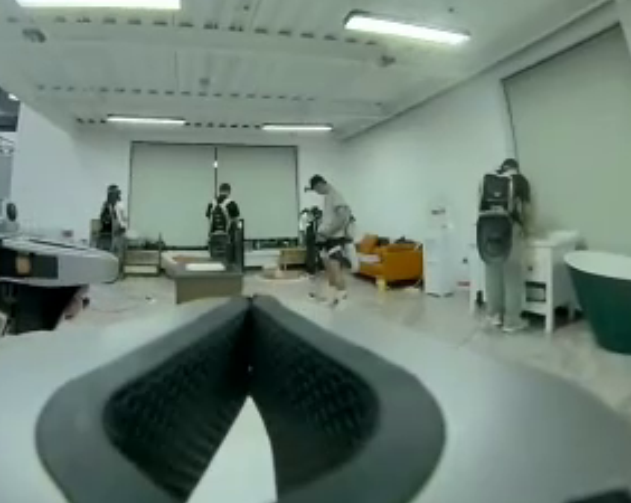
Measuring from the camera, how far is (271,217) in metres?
6.268

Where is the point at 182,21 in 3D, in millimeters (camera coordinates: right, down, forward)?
(-1123, -1942, 2272)

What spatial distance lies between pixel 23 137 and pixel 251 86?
4.953 metres

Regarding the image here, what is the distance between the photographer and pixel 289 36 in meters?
2.747

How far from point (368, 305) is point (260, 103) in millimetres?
3200

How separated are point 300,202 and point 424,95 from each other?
295.5 centimetres

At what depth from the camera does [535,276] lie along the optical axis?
2.937m

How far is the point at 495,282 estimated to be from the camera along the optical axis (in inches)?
123.19

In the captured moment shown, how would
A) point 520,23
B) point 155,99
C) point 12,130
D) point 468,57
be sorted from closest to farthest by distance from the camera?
1. point 520,23
2. point 468,57
3. point 155,99
4. point 12,130

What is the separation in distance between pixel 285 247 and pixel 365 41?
4196 mm

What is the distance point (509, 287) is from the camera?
3.061 meters

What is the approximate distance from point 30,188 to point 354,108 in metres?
6.302

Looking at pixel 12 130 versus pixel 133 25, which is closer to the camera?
pixel 133 25

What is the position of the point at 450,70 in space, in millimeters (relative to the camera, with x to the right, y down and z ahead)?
(1641, -1945, 3440)

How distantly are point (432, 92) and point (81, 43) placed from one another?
4.363 metres

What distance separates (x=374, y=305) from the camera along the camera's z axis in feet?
14.319

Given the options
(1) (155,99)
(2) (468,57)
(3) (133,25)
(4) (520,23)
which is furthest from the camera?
(1) (155,99)

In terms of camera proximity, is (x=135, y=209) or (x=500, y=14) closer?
(x=500, y=14)

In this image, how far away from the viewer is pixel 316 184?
13.652 ft

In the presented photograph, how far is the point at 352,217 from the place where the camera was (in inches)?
166.01

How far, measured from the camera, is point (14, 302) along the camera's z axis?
230 millimetres

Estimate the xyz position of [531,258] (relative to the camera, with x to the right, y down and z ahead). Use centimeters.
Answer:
(192.3, 15.8, 296.2)
